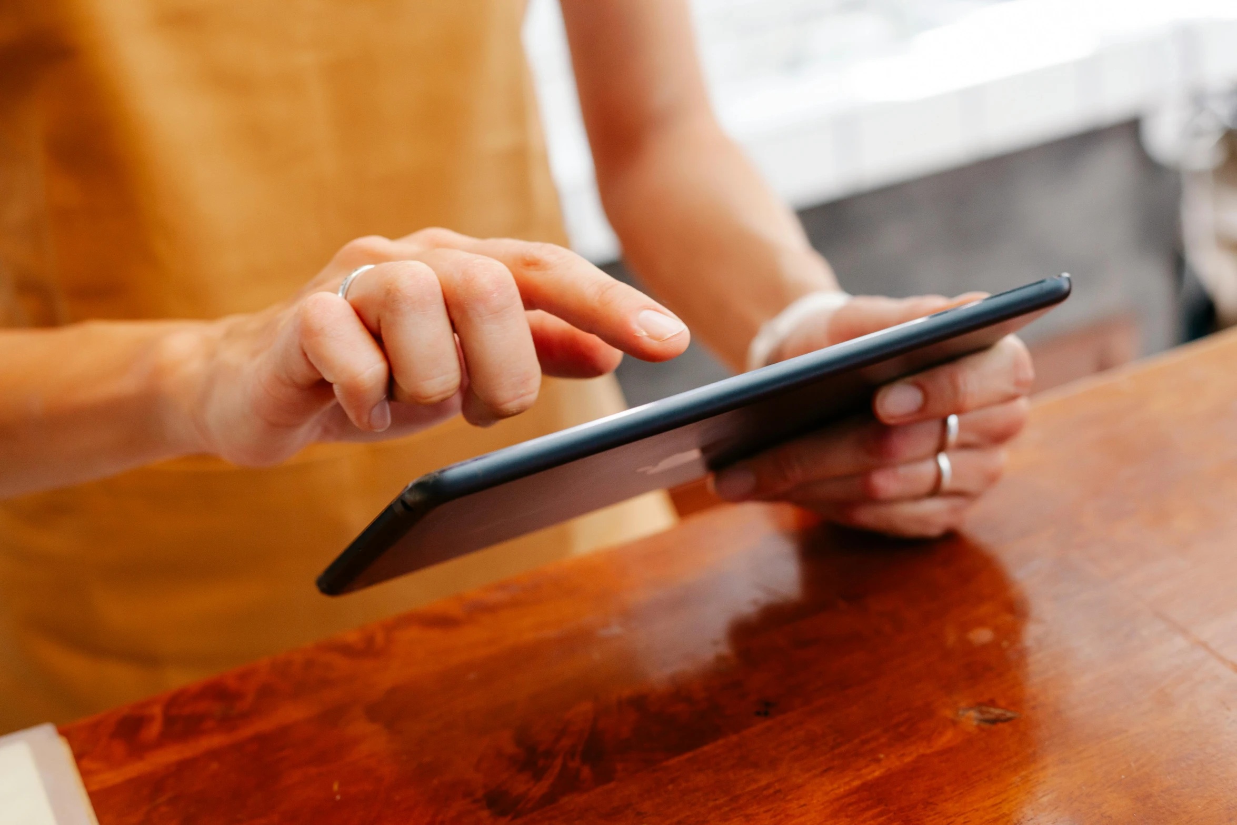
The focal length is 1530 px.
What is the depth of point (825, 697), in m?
0.477
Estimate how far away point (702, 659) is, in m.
0.509
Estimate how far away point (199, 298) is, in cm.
68.4
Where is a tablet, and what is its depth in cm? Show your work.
Position in the image: (665, 441)
Opposite edges: (318, 578), (1066, 293)
Span in pixels = √((1066 - 318)² + (578 - 293)²) = 800 px
Physical span ≈ 24.0 cm
Distance from the camera = focal length · physical span / span in pixels = 1530 · 24.0 / 800 = 45.9 cm
